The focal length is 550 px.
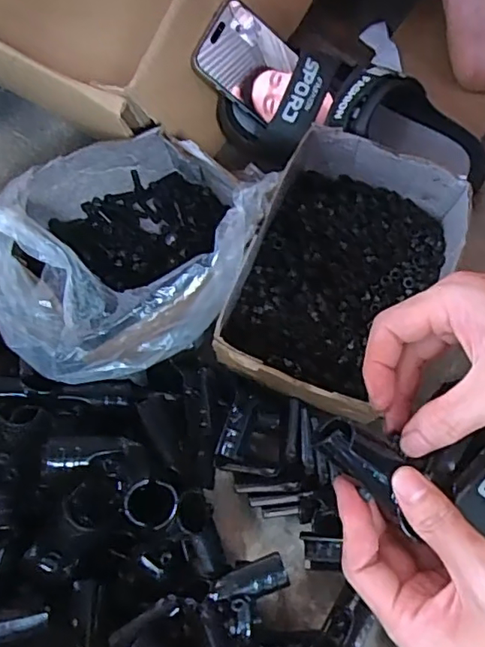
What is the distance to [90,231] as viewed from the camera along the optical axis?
0.51 metres

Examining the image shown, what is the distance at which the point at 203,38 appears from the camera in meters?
0.45

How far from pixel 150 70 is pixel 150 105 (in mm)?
26

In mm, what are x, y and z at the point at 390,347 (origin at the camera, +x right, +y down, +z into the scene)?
(80, 13, 299)

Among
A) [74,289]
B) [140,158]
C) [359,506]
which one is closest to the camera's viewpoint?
[359,506]

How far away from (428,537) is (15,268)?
0.33 m

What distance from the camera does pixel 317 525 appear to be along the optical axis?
40.5 centimetres

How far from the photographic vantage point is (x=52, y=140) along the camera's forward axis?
0.56 m

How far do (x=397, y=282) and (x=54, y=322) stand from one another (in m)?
0.28

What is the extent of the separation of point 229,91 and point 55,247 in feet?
0.66

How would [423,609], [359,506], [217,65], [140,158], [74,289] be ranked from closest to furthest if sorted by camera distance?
[423,609] → [359,506] → [74,289] → [217,65] → [140,158]

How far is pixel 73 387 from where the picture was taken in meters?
0.40

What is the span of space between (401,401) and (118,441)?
0.20m

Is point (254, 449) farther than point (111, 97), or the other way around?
point (254, 449)

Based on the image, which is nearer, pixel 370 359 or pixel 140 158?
pixel 370 359

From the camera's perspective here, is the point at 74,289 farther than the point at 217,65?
No

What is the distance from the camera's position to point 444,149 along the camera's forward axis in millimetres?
512

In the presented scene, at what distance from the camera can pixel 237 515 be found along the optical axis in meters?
0.46

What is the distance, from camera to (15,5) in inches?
21.99

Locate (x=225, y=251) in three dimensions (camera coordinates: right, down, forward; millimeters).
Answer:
(-13, -53, 403)

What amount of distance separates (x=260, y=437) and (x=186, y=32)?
34.3 cm

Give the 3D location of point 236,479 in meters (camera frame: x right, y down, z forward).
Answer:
(-0.005, 0.125, 0.444)

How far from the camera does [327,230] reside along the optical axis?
480 mm
